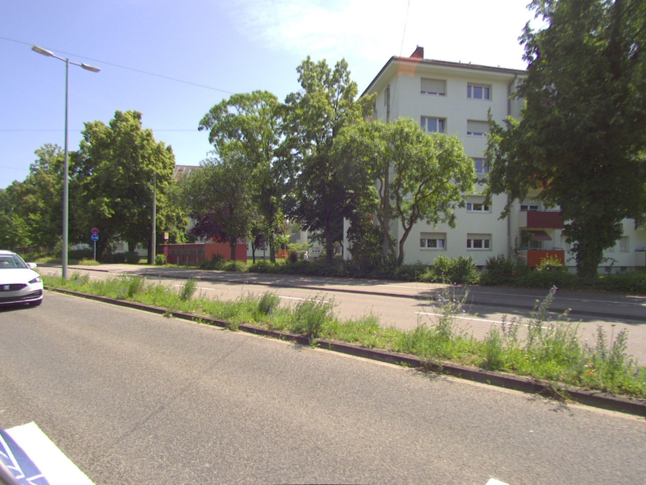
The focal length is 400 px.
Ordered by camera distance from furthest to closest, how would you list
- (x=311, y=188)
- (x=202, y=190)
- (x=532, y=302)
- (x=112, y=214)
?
(x=112, y=214) → (x=202, y=190) → (x=311, y=188) → (x=532, y=302)

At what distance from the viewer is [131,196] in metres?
45.7

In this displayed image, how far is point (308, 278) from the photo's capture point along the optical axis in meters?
21.2

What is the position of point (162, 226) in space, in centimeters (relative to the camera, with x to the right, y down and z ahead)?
(-1809, -178, 4548)

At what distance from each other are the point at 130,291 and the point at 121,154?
38.0 m

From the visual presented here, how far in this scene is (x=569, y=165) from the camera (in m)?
14.7

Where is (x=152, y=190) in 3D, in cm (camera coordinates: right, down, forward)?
(-2068, -615, 4878)

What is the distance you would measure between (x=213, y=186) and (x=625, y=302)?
2795 centimetres

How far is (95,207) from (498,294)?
143 feet

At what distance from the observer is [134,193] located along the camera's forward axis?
45696 mm

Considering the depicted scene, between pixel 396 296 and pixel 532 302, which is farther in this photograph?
pixel 396 296

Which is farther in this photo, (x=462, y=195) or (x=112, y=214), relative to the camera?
(x=112, y=214)

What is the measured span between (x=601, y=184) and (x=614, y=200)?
2.36 feet

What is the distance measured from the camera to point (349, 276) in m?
21.8

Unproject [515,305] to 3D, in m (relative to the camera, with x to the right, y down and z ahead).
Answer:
(5.50, 1.74, 11.53)

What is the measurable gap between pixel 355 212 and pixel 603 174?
481 inches

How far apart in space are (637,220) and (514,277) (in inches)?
222

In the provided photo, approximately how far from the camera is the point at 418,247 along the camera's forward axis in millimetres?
27802

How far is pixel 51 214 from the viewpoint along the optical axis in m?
53.8

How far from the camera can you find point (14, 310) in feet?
31.1

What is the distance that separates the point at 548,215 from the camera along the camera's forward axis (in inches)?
1111

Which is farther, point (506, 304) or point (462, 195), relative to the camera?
point (462, 195)

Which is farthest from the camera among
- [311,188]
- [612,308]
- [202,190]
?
[202,190]
